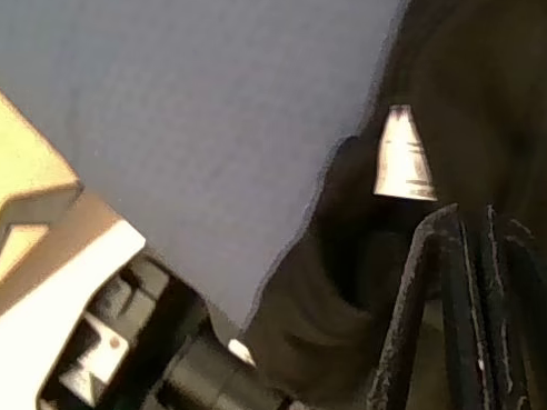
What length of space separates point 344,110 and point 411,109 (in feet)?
0.21

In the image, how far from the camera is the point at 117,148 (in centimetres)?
30.6

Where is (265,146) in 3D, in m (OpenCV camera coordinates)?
(-0.002, -0.021, 0.273)

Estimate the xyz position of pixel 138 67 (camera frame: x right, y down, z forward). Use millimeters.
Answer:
(-49, -50, 283)

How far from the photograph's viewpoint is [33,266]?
778mm

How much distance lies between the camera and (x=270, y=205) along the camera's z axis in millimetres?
282

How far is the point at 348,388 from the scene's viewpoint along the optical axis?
8.97 inches

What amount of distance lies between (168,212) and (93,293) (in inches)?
18.71

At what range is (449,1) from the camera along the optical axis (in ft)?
0.61

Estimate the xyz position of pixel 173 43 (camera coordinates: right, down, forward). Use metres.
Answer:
(-0.034, -0.057, 0.272)

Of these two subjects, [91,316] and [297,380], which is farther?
[91,316]

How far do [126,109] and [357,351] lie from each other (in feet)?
0.46

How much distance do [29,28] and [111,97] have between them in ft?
0.14

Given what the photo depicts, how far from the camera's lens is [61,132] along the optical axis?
32.0cm

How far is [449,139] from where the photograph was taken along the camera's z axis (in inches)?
7.50

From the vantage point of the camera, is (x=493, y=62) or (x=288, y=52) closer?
(x=493, y=62)

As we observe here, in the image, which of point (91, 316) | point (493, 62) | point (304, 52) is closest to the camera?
point (493, 62)

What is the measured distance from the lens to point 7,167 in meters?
1.14

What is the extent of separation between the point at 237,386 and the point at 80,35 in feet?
1.67

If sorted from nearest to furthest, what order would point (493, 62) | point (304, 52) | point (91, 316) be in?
point (493, 62)
point (304, 52)
point (91, 316)

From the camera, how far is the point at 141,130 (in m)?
0.30

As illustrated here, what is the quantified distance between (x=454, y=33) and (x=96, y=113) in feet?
0.54
